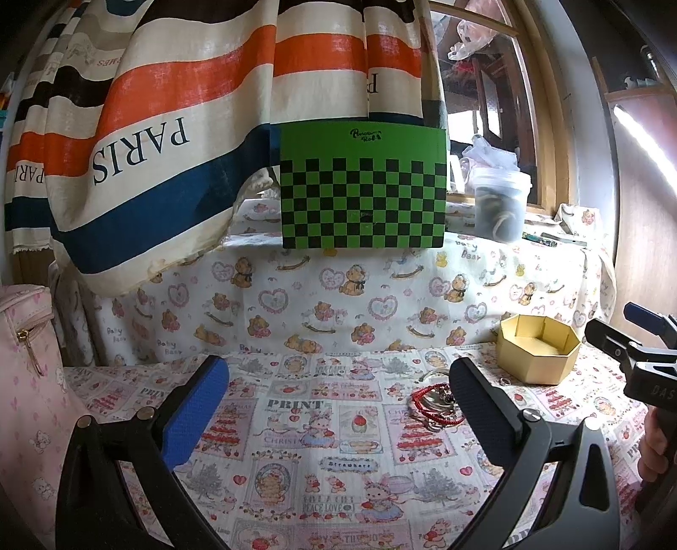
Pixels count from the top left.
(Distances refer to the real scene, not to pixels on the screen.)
* **spatial distance the point at [518, 347] to the point at [240, 389]:** 311 millimeters
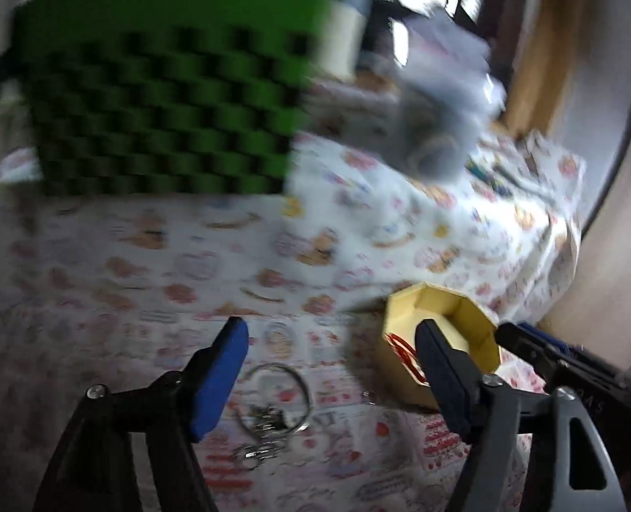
* **spatial distance the point at [249, 409] to the point at [213, 99]:** 205 millimeters
